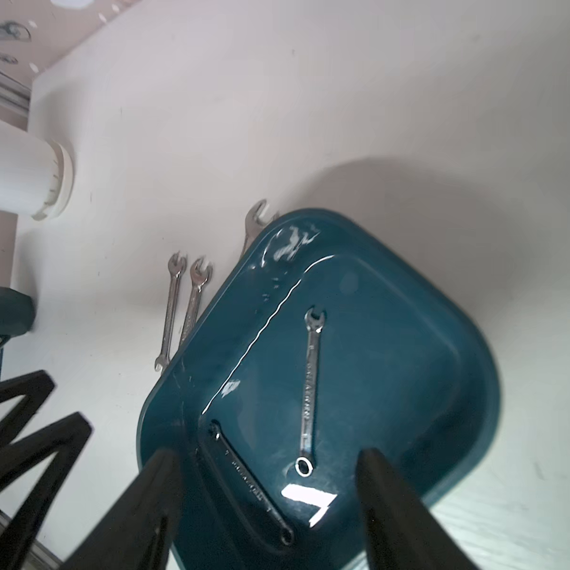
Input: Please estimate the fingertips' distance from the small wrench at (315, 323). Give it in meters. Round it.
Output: 0.17
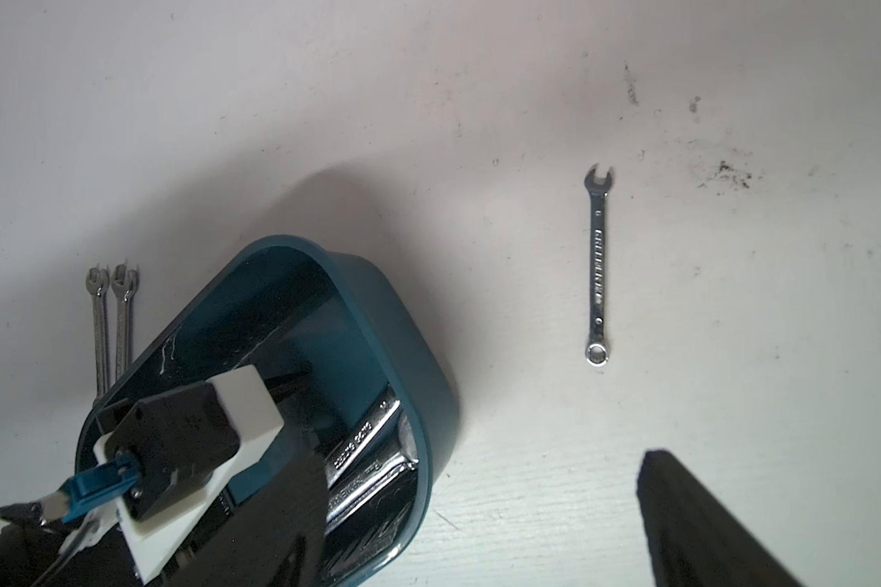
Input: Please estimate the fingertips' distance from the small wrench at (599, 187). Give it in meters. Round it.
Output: 0.17
